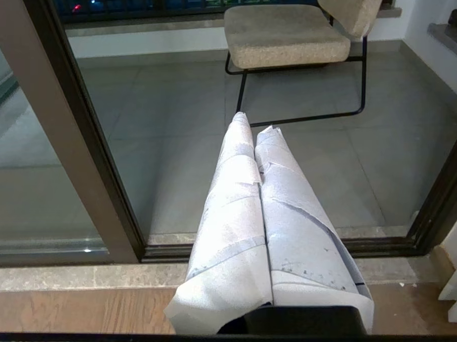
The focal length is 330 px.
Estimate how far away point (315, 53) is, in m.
1.463
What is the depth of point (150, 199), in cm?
138.1
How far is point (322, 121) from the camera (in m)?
1.681
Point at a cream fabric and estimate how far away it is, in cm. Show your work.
Position in the image: (279, 35)
Edges: (226, 38), (336, 30)
Apparent size = √((336 - 226)² + (38 - 30)²) = 110 px
Real size ≈ 51.9 cm
Depth = focal length · real size / apparent size = 330 · 51.9 / 110 = 155.7 cm
